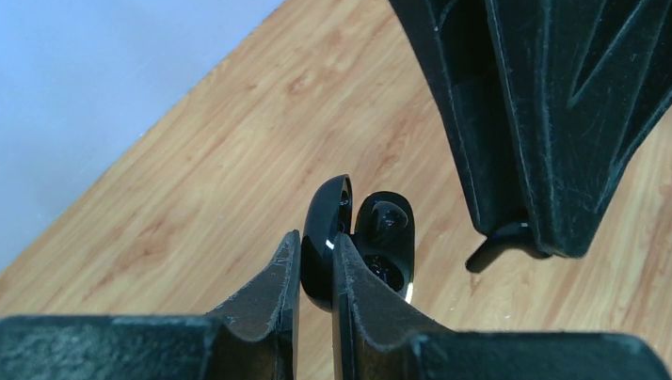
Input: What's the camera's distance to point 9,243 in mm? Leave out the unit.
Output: 498
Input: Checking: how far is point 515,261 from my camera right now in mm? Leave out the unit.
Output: 442
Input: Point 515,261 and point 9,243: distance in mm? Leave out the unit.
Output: 611
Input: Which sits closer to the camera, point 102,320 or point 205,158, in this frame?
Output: point 102,320
